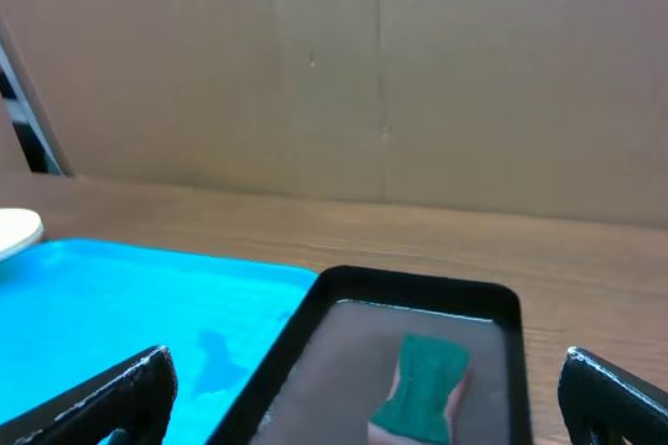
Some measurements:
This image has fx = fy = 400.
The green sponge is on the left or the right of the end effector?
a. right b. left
a
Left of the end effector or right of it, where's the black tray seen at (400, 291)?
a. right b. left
a
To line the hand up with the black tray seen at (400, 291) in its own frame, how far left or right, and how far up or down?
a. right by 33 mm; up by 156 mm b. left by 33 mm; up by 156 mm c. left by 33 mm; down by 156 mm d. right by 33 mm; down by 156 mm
d
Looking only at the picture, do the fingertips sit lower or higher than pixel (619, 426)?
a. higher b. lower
a
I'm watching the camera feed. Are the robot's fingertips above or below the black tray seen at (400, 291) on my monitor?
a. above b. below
b
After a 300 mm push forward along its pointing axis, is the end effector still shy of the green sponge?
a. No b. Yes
a
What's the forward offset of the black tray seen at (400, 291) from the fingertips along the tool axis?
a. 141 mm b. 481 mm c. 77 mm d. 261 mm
d
